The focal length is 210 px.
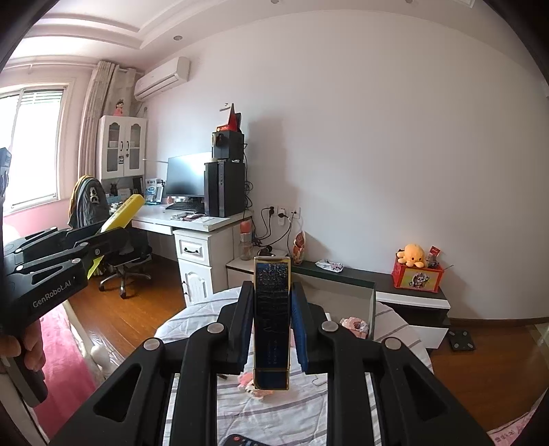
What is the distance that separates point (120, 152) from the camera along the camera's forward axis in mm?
1722

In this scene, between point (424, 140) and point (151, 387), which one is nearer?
point (151, 387)

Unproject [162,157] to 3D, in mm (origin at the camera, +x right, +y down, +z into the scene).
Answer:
(-1133, -812, 1919)

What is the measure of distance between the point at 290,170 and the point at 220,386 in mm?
1383

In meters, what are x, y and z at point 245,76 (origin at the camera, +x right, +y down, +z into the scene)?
(-0.204, -1.313, 1.383)

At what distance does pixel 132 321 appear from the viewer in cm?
124.8

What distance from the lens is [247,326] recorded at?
7.8cm

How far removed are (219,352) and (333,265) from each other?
1429 millimetres

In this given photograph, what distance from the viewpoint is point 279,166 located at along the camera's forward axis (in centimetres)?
146.9

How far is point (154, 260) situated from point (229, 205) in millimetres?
1500

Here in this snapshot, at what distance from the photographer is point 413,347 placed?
320 mm

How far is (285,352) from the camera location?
100 mm

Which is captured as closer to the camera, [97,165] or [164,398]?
[164,398]

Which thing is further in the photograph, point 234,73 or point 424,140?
point 234,73

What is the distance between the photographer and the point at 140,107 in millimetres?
1929

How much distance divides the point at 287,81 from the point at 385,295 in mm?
1608

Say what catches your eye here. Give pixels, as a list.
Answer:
- remote control (240,441)

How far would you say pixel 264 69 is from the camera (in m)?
1.31
